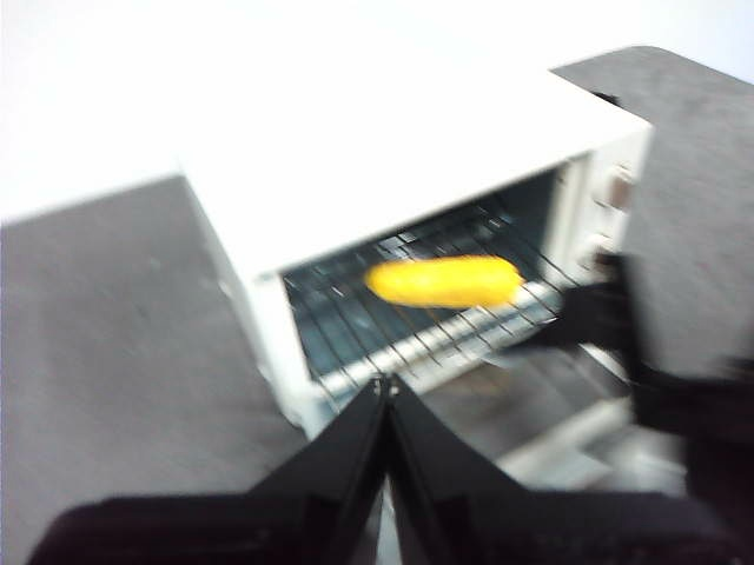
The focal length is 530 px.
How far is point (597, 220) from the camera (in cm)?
48.8
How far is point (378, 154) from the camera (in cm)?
42.6
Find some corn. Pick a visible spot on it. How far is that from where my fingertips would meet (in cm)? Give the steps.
Where the fingertips would meet: at (390, 411), depth ≈ 12.3 cm
Corn: at (467, 281), depth ≈ 45.7 cm
Ahead = object depth - fingertip depth = 45.7 - 12.3 = 33.4 cm
Right of the fingertips ≈ 6.8 cm
Down from the fingertips ≈ -3.1 cm
Straight-line distance = √(ahead² + right² + down²) = √(33.4² + 6.8² + (-3.1)²) = 34.2 cm
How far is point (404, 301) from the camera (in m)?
0.471
